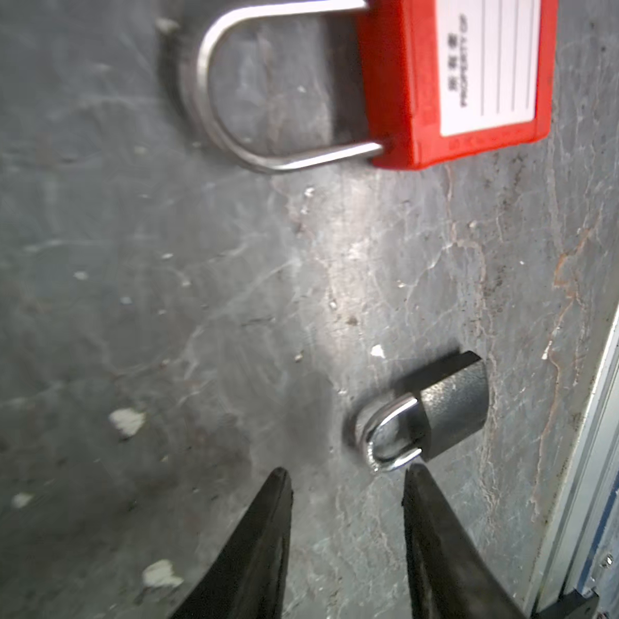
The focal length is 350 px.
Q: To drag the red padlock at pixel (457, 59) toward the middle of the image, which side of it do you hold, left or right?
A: Left.
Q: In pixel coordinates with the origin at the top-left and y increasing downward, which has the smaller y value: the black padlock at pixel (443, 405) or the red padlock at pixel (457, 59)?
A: The red padlock.
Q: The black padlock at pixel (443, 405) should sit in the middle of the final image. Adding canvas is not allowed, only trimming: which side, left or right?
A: Left.
